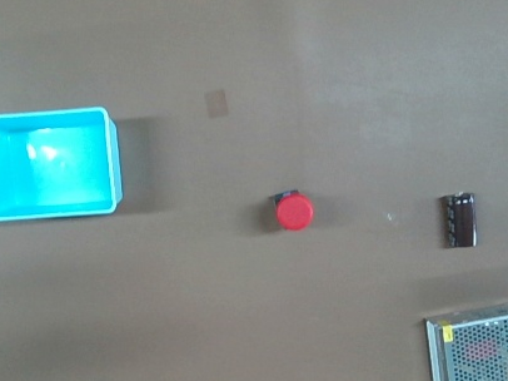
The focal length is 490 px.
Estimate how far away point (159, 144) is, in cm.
56.9
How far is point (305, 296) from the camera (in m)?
0.593
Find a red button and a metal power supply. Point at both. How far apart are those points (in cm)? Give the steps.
Red button: at (295, 209), depth ≈ 50.5 cm
Metal power supply: at (484, 350), depth ≈ 56.8 cm
Gap in the image plane ≈ 28.4 cm
Depth gap = 56.8 − 50.5 = 6.3 cm
Distance = √(gap in the image plane² + depth gap²) = √(28.4² + 6.3²) = 29.1 cm
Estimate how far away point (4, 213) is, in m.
0.532
